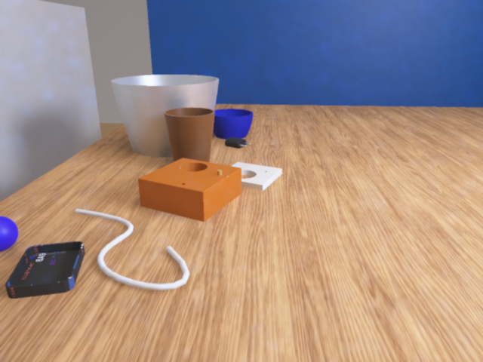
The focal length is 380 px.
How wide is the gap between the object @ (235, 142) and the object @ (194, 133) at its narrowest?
11.5 centimetres

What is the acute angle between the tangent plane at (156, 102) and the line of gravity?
10°

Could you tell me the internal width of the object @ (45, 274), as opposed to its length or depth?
5.4 centimetres

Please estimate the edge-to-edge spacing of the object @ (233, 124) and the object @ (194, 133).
16.0 centimetres

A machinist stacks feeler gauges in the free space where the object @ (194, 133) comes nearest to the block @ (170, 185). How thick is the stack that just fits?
3.6 centimetres

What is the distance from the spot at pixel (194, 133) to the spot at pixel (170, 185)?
15.6 centimetres

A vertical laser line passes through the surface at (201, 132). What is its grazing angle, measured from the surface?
7°

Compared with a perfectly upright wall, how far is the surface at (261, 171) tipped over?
90°

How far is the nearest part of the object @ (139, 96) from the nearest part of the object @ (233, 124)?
1.7 centimetres

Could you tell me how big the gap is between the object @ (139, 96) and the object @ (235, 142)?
3.6 centimetres

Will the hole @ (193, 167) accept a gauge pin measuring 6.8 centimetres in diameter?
Nope

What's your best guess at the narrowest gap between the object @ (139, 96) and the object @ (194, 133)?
1.4 centimetres

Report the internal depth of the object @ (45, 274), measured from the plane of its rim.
1.0 centimetres

